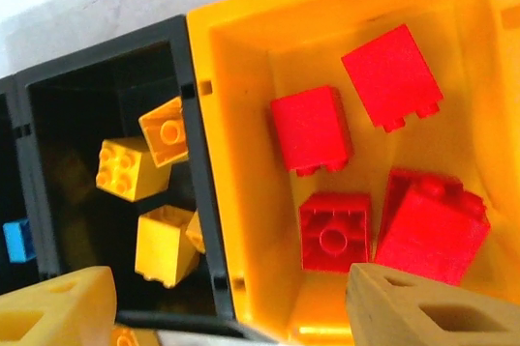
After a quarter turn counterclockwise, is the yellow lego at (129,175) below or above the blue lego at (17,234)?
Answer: above
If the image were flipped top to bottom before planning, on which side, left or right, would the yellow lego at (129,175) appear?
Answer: left
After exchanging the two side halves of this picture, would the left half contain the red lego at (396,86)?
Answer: yes
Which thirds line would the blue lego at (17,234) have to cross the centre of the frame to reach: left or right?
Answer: right
